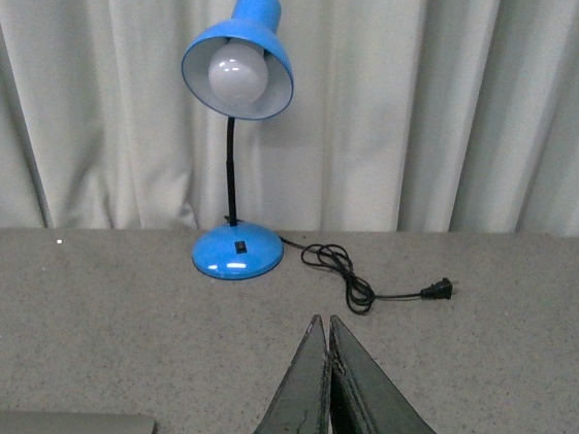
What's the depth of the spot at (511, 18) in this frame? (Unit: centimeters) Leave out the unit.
57.0

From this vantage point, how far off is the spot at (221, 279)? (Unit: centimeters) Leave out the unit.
57.5

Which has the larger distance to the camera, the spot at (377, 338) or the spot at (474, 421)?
spot at (377, 338)

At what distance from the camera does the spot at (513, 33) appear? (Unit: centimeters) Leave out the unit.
57.7

